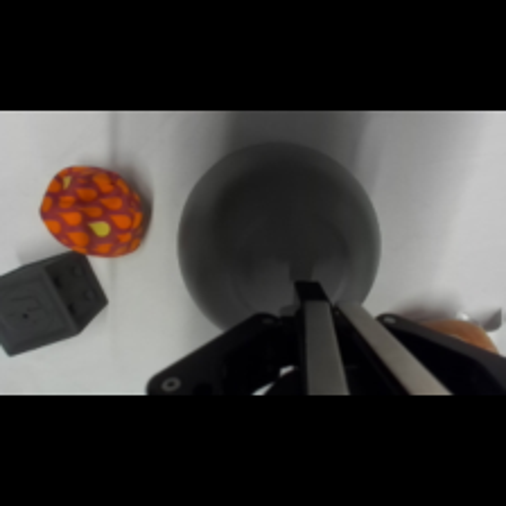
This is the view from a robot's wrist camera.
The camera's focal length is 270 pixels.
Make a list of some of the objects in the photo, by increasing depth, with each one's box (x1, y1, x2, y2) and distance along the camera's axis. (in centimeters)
- dark gray bowl: [178, 145, 380, 330]; 18.2 cm
- orange patterned ball: [41, 167, 145, 258]; 18.5 cm
- dark gray block: [0, 253, 108, 355]; 19.6 cm

